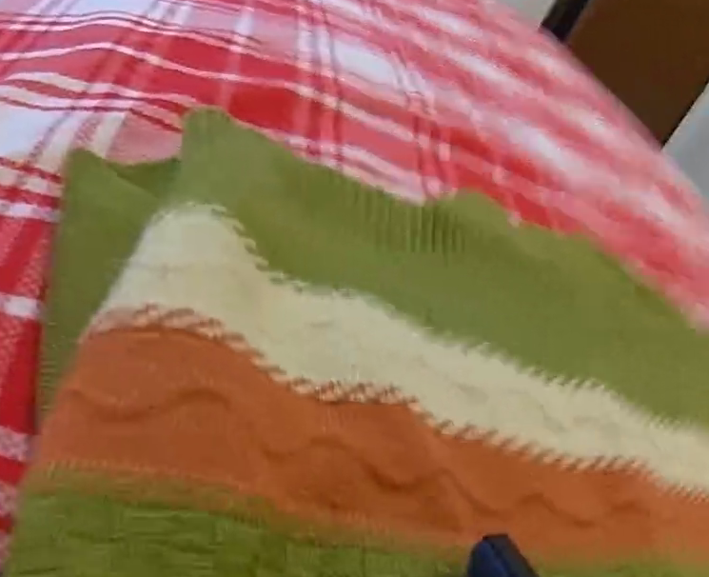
Estimate the distance from the camera to the spot at pixel (558, 472).
a) 18.4 inches
b) 5.7 inches
c) 3.2 inches
d) 10.3 inches
-> b
I want the depth gap: how far behind the spot at pixel (58, 407) is the sweater at pixel (285, 402)?
a) 0.5 inches
b) 0.9 inches
-> b
Tell me if the spot at pixel (679, 157) is nearer to the camera than 50 inches.
a) Yes
b) No
-> b
the spot at pixel (198, 260) further than 3 inches from cam
a) Yes
b) No
-> a
How far is the sweater at pixel (285, 402) away from the spot at pixel (198, 260)?
a) 1.5 inches
b) 0.9 inches
c) 0.3 inches
d) 0.6 inches
-> a
What's the distance from my viewpoint to the spot at pixel (642, 378)?
a) 8.8 inches
b) 5.3 inches
c) 24.0 inches
d) 14.5 inches
-> a
Estimate how far from the lens the spot at pixel (68, 142) is.
a) 4.7 inches
b) 10.4 inches
c) 7.0 inches
-> c
